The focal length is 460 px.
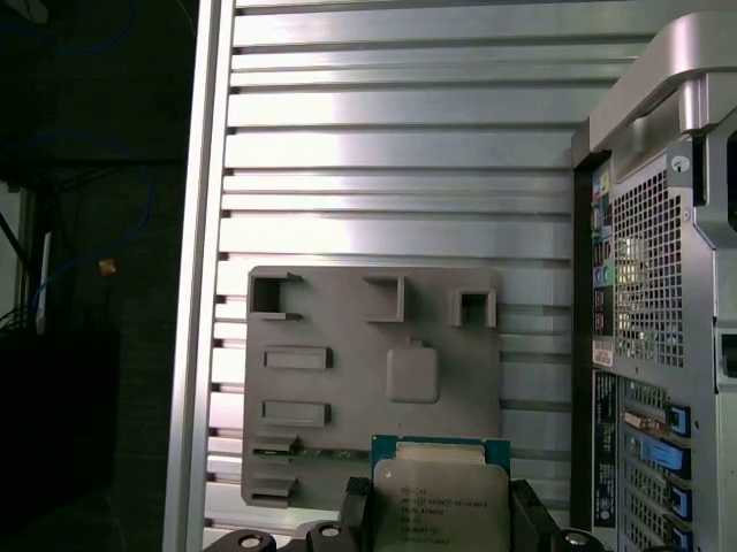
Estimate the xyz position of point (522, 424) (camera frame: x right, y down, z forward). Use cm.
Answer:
(12.7, 11.9, 37.6)

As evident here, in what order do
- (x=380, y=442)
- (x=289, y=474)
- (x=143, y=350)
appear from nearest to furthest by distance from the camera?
(x=380, y=442)
(x=289, y=474)
(x=143, y=350)

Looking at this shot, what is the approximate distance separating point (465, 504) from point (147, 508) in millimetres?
1410

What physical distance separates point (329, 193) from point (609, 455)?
0.316m

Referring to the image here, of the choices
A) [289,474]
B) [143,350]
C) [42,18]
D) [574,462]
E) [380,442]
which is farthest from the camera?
[42,18]

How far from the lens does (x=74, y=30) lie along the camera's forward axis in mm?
1399

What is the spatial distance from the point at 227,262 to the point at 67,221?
1217 mm

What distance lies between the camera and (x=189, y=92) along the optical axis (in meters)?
1.331

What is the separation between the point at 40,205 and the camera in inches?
49.99

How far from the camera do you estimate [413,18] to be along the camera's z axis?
1.357 feet

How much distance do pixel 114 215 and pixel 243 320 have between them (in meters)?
1.138

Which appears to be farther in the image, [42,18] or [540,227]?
[42,18]

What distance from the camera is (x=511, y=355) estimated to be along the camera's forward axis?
383 mm

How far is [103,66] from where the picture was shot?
137.5cm

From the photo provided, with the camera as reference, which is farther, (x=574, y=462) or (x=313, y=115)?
(x=313, y=115)

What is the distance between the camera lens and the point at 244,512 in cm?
39.7

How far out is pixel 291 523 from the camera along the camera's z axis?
390 millimetres

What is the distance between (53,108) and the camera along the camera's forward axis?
54.54 inches

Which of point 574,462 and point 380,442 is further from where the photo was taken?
point 574,462

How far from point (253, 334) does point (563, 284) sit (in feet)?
0.885

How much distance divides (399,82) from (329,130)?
0.076 metres

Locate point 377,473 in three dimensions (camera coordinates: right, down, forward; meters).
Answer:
(0.002, 0.053, 0.124)

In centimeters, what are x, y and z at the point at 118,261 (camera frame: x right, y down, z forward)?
(-73.2, -5.9, 131.9)
